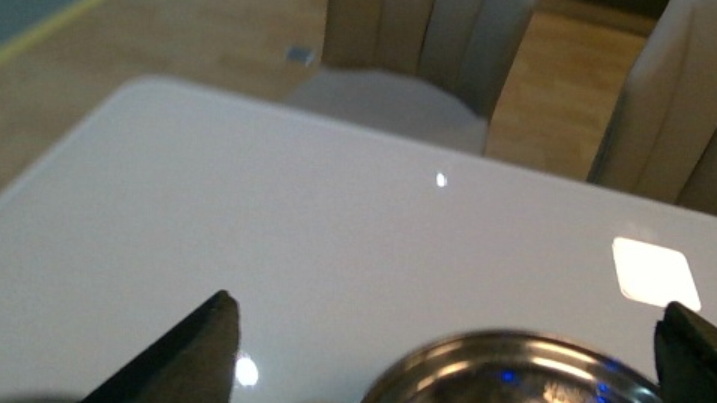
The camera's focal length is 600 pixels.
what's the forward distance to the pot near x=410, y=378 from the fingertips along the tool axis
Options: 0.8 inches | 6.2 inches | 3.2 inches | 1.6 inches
6.2 inches
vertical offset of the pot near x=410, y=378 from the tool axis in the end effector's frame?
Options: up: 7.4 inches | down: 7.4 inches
down: 7.4 inches
